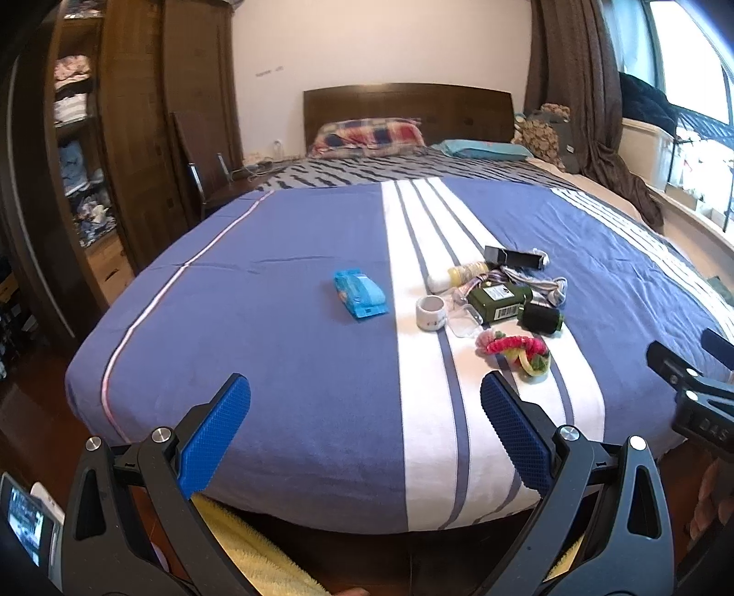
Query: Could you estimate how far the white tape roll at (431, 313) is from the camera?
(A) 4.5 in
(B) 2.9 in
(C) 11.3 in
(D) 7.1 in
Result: (C)
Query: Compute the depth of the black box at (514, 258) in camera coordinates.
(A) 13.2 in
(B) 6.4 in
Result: (A)
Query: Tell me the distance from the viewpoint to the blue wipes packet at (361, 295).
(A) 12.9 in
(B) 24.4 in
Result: (A)
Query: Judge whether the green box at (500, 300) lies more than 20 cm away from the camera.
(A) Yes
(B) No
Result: (A)
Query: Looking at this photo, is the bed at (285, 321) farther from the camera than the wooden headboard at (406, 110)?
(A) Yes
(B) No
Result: (B)
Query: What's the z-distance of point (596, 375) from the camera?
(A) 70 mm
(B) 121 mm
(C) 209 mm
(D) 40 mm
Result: (C)
